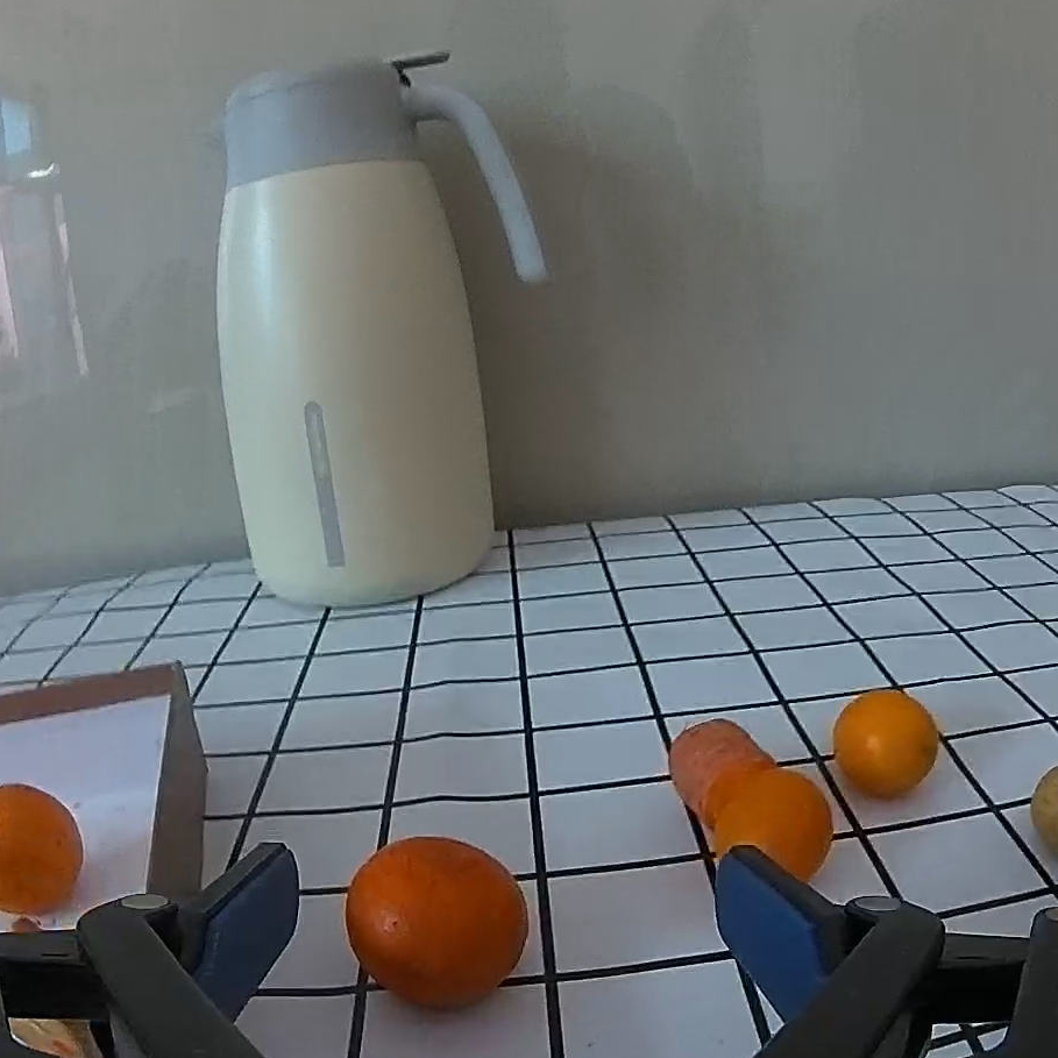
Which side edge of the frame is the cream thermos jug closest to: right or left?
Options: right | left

left

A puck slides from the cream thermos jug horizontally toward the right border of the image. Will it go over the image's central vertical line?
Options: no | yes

yes

